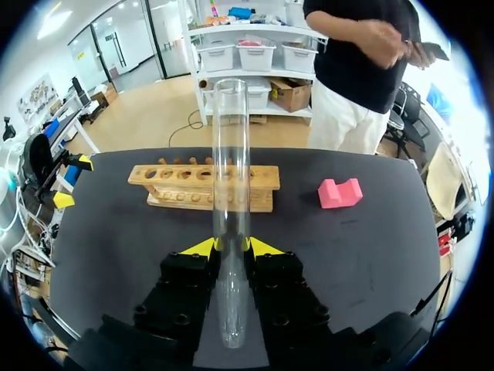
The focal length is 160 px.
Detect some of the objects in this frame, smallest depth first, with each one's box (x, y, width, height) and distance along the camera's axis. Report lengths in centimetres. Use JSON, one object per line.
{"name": "wooden test tube rack", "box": [128, 158, 152, 55], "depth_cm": 24.1}
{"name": "pink block", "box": [318, 179, 45, 30], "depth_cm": 25.7}
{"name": "white plastic bin", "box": [282, 44, 36, 29], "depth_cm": 99.3}
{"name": "white plastic bin", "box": [236, 43, 40, 28], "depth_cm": 99.5}
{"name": "white plastic bin", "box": [197, 41, 38, 31], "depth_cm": 101.1}
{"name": "cardboard box", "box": [270, 78, 42, 35], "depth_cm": 125.4}
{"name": "white plastic bin", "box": [241, 77, 31, 33], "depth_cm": 128.4}
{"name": "white plastic bin", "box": [202, 85, 13, 24], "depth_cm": 133.6}
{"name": "cardboard box", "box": [249, 114, 18, 10], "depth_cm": 156.8}

